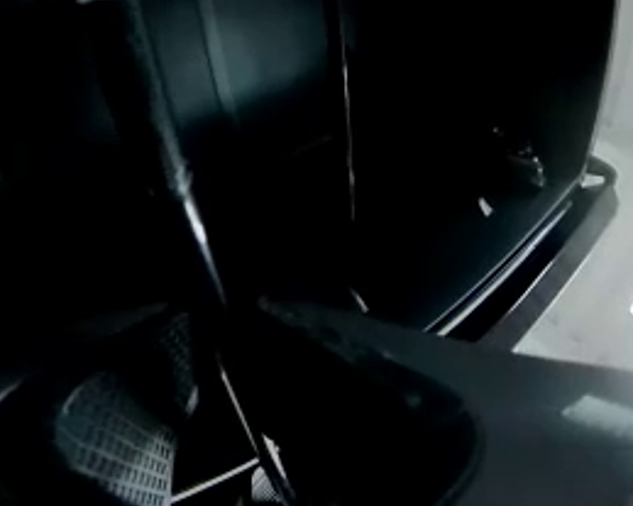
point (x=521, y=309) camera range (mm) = 375
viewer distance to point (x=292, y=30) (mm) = 430
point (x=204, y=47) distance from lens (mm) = 375
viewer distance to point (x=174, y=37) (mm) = 346
